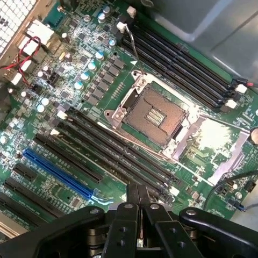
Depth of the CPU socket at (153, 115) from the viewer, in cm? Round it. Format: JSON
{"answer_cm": 24}
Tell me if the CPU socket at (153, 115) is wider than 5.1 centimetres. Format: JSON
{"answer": true}
